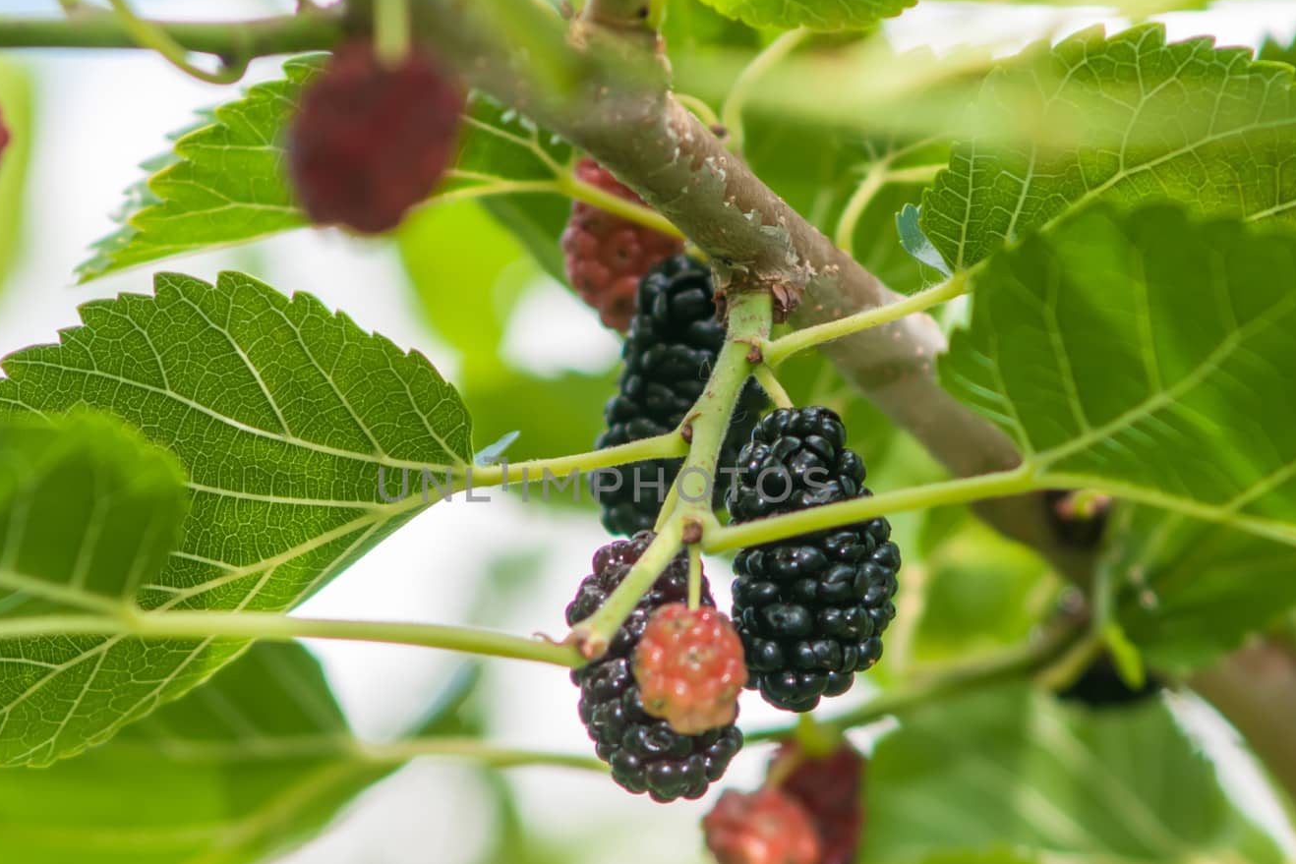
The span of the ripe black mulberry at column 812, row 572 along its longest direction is 2.2 centimeters.
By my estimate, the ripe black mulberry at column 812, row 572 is 17.1 centimeters from the camera.
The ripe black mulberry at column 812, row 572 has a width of 1.3 centimeters.
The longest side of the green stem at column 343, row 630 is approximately 3.2 centimeters.
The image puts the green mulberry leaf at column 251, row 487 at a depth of 17.6 centimeters.
